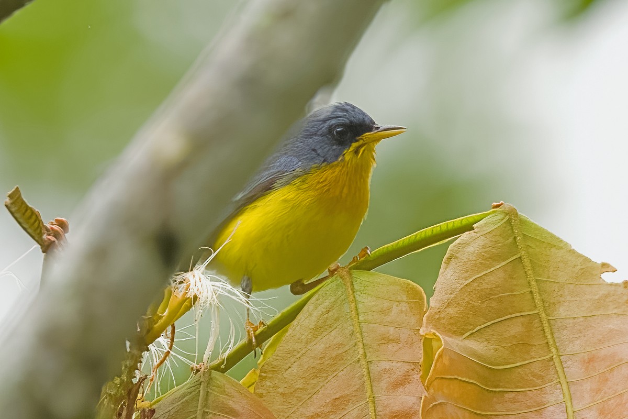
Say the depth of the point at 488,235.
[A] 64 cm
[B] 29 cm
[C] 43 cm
B
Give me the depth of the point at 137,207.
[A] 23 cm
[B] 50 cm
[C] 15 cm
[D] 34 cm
A
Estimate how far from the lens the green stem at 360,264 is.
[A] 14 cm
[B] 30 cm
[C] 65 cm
B
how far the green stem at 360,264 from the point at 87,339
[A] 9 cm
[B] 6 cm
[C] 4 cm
A
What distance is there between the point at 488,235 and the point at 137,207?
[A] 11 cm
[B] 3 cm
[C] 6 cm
A
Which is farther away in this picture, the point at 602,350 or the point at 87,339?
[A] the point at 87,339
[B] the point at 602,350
B
